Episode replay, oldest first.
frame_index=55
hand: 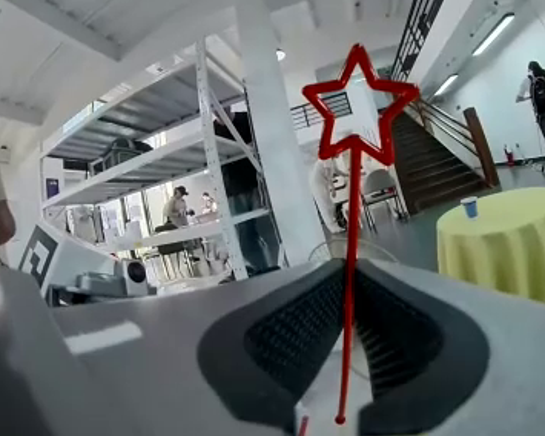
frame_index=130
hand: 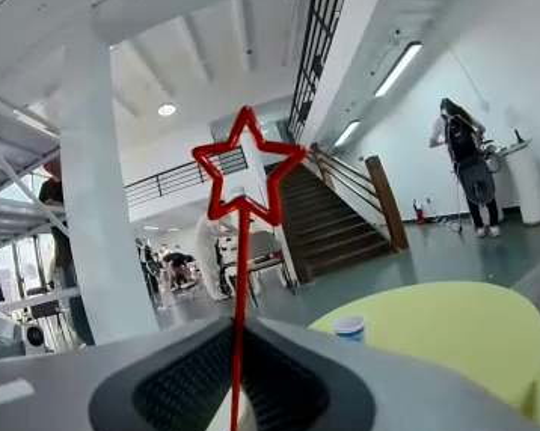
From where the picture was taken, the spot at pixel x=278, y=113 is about 755 centimetres away.
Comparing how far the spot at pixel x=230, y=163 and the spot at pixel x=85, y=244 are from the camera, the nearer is the spot at pixel x=85, y=244.
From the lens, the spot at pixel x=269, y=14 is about 485 centimetres away.
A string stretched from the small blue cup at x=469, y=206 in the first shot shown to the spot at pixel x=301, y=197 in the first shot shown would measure 89 centimetres.
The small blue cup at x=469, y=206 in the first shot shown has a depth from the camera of 73 centimetres.
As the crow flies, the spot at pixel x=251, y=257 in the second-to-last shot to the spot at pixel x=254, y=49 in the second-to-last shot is 152 centimetres.
